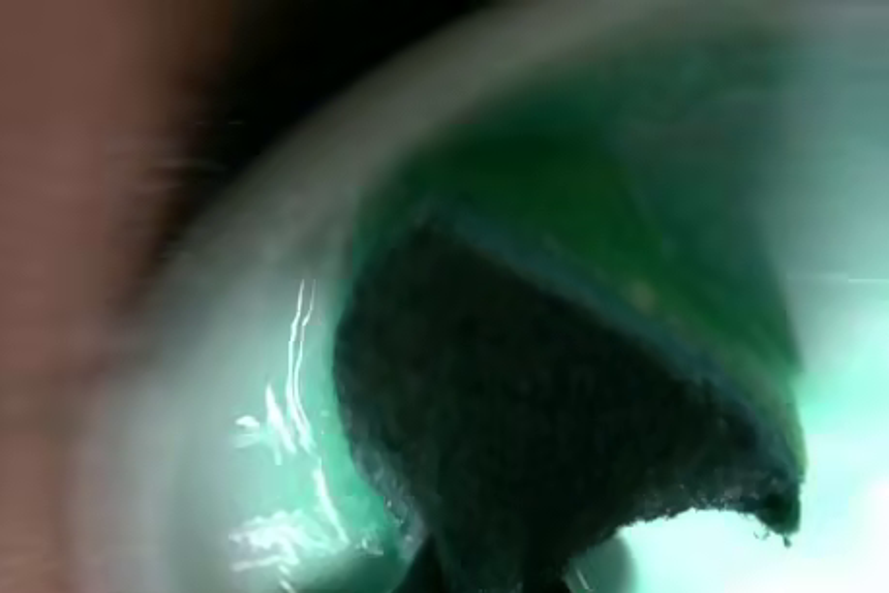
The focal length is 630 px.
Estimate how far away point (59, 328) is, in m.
0.09
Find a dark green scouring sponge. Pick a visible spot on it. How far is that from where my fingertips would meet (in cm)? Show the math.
Where the fingertips would meet: pixel (474, 572), depth ≈ 9.5 cm
Dark green scouring sponge: pixel (564, 378), depth ≈ 7.6 cm
Ahead = object depth - fingertip depth = 7.6 - 9.5 = -1.9 cm
Right of the fingertips ≈ 1.1 cm
Down from the fingertips ≈ -3.0 cm
Total distance = √(ahead² + right² + down²) = √((-1.9)² + 1.1² + (-3.0)²) = 3.7 cm
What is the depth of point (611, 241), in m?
0.08
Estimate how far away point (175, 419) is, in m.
0.10
